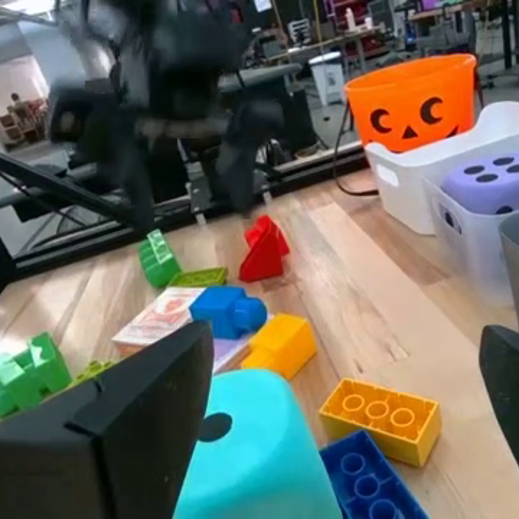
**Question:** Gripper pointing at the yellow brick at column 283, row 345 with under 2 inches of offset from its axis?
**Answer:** nope

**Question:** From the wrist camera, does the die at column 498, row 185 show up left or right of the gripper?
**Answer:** right

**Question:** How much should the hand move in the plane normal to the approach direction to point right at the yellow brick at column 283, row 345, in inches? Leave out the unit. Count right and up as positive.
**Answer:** -1.1, -4.7

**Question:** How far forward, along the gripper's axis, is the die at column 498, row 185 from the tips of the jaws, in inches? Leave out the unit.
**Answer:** 10.5

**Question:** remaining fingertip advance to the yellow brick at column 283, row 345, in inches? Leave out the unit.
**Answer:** 8.0

